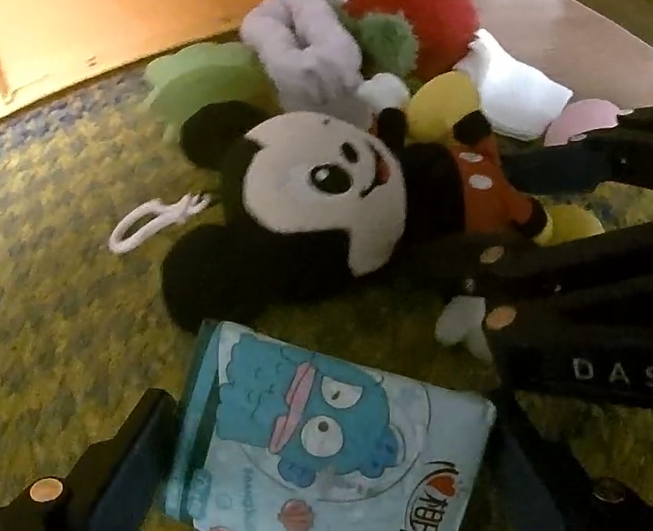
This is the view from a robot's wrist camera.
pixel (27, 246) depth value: 7.0 inches
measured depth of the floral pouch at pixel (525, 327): No floral pouch in view
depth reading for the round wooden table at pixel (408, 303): Not visible
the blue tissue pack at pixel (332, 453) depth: 3.8 inches
